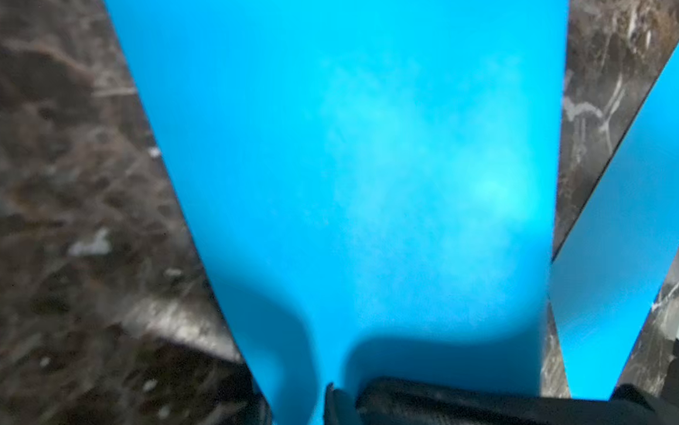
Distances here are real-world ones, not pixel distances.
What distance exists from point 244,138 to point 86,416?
0.056 m

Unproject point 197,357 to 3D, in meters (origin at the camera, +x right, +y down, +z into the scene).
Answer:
(-0.031, 0.029, 0.082)

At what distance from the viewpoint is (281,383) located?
94 mm

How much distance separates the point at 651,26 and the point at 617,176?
0.079 m

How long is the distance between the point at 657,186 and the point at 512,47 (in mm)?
298

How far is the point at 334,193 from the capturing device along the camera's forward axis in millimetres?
89

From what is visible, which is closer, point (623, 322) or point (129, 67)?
point (129, 67)

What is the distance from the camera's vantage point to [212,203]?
0.076 m

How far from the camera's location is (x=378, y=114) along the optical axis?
0.088m

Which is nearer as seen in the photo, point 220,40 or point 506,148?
point 220,40

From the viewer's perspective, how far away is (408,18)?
0.083m

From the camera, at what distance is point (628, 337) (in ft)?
1.171

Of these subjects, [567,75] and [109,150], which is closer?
[109,150]

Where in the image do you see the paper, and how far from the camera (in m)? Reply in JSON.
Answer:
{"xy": [348, 86], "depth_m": 0.082}

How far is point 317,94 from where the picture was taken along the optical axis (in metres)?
0.079

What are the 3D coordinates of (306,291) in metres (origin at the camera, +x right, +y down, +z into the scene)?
(-0.008, 0.017, 0.093)

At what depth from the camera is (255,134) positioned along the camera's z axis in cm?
7.6
